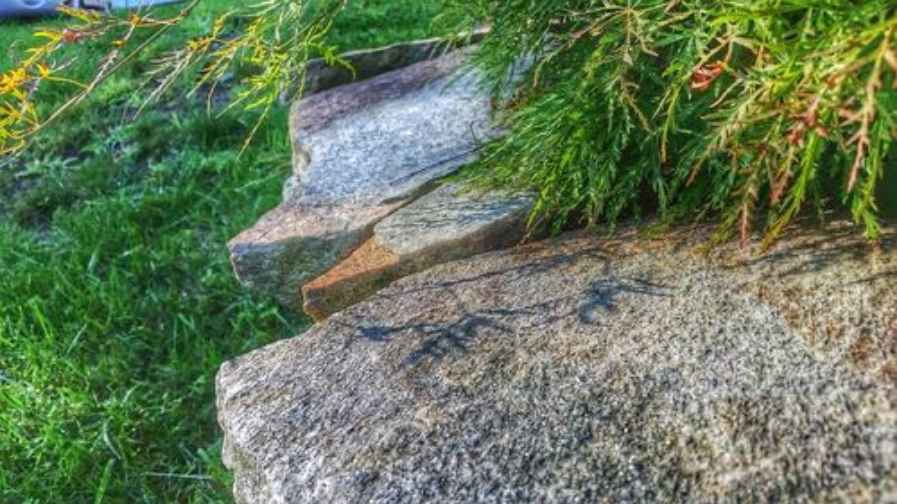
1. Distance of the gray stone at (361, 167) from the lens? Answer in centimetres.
Its depth is about 203 centimetres.
